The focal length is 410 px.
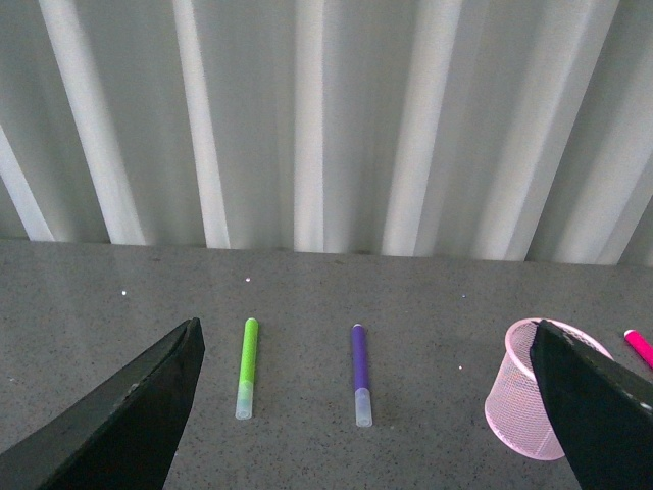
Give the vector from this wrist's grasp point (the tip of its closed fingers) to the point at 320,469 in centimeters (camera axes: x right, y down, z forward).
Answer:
(-1.4, 17.1, 25.6)

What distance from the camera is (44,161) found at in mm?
599

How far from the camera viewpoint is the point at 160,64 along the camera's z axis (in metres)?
0.545

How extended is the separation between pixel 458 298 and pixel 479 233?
16.8cm

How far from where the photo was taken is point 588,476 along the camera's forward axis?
0.081 meters

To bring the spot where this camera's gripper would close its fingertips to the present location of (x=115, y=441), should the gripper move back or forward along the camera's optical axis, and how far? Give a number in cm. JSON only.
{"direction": "back", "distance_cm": 3.6}

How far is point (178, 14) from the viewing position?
0.470 meters

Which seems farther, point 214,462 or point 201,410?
point 201,410

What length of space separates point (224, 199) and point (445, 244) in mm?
375

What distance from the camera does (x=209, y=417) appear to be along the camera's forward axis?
1.301 ft

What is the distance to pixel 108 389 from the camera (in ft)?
0.236

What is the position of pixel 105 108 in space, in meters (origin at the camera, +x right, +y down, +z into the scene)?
(-0.295, -0.190, 0.539)

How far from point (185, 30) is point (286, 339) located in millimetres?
388

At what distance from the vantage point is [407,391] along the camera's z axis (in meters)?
0.434

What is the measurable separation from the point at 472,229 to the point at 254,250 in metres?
0.371

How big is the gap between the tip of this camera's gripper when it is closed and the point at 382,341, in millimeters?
410

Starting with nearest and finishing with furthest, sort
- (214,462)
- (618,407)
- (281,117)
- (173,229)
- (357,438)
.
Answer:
(618,407)
(214,462)
(357,438)
(281,117)
(173,229)

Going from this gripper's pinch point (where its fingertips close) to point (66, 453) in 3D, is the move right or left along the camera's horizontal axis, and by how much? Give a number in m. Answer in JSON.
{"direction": "left", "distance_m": 0.047}

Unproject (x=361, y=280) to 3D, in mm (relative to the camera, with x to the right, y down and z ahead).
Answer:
(52, 43, 606)

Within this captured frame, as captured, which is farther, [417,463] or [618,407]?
[417,463]

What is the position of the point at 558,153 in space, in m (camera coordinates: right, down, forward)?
(0.339, -0.142, 0.591)

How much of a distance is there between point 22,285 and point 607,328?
802 millimetres

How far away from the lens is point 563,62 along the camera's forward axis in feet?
1.668

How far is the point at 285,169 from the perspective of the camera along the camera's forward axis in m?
0.618

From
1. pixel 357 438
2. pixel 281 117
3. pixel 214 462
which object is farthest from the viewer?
pixel 281 117

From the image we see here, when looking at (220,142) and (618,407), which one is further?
(220,142)

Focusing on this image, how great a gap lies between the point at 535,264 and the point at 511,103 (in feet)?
0.860
